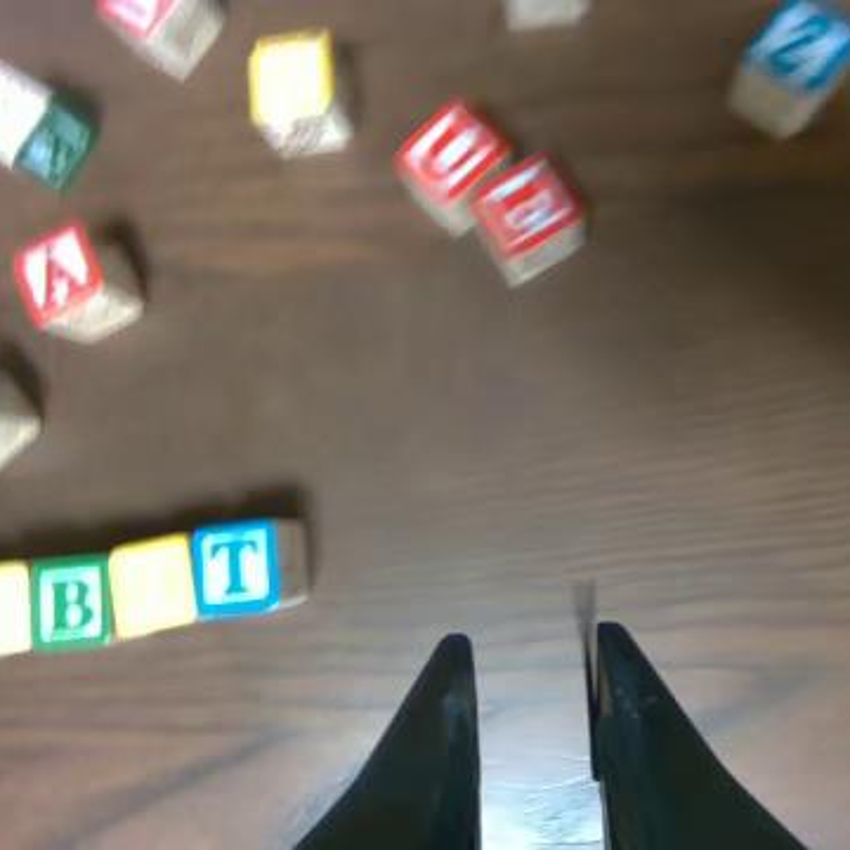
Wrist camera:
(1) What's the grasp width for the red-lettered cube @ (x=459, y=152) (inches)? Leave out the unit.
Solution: 1.5
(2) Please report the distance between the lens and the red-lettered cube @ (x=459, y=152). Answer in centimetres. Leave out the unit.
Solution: 28.0
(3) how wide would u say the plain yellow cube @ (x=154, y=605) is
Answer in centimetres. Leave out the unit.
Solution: 3.0
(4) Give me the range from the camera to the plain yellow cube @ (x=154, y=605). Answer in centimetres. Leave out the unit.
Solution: 26.8
